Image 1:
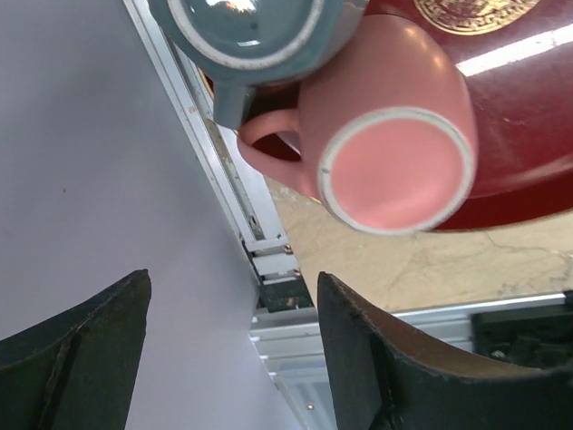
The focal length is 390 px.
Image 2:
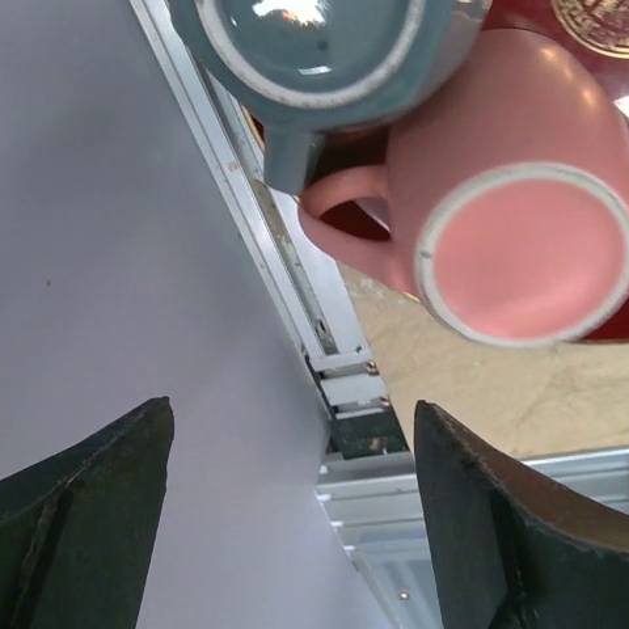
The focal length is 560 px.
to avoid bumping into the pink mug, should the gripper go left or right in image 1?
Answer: Left
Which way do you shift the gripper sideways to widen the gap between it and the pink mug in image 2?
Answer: Left
